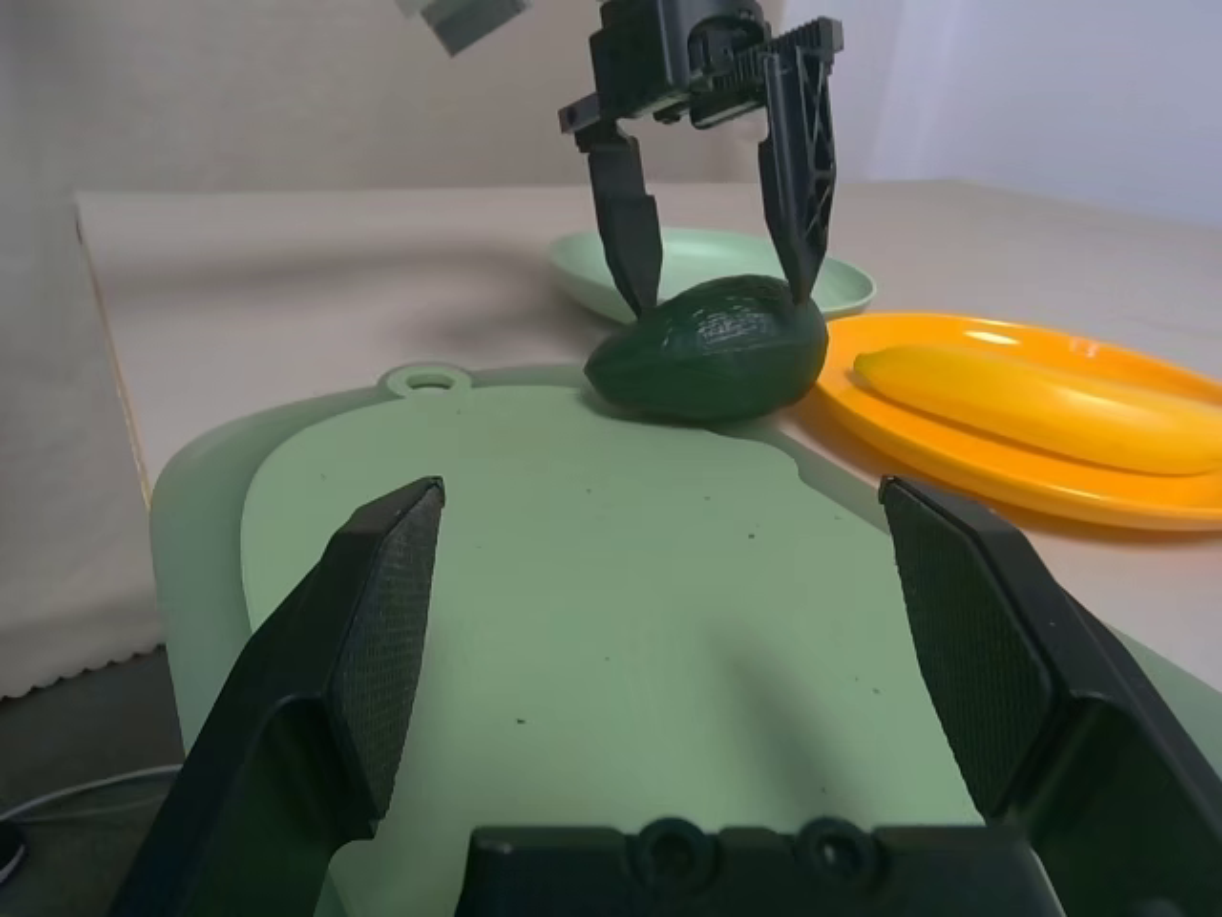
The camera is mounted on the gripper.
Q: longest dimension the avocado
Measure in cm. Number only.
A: 9.2
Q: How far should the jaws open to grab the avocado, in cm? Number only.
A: 5.1
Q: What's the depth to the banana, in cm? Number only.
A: 27.2
